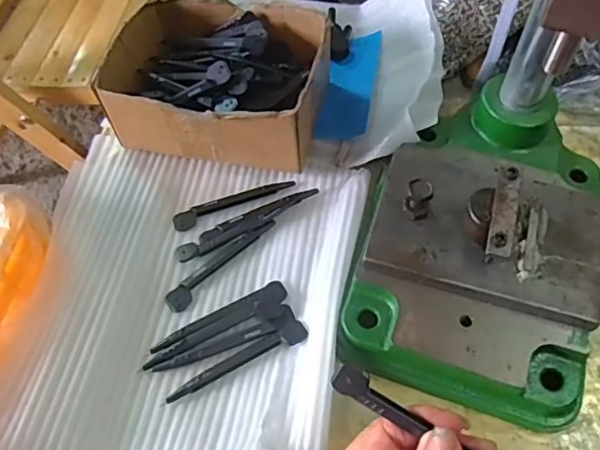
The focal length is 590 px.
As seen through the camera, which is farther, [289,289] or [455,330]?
[289,289]

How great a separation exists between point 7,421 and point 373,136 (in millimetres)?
321

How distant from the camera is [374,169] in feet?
1.540

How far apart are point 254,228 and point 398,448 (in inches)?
8.24

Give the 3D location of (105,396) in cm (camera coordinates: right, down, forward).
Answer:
(-12.3, 10.8, 37.7)

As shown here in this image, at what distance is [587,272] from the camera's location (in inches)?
14.81

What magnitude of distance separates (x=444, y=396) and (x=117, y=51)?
0.353 m

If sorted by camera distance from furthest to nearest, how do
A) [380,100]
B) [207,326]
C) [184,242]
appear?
[380,100] → [184,242] → [207,326]

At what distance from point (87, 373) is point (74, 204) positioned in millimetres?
144

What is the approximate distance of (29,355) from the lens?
386mm

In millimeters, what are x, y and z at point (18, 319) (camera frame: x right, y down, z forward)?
(-194, 65, 410)

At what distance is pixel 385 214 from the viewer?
1.316ft

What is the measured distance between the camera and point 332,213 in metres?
0.449

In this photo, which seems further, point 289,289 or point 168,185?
point 168,185

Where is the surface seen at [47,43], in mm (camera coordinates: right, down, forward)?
(-404, -290, 940)

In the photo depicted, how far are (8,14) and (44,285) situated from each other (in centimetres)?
74.4

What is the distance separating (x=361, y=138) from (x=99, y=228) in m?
0.218

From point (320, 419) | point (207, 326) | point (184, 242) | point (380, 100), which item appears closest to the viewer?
point (320, 419)

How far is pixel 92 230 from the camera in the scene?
450 millimetres

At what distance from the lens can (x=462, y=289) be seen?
0.377 meters

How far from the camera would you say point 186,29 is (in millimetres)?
516

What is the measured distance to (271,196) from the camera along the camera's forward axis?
465 millimetres

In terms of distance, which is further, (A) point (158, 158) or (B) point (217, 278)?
(A) point (158, 158)
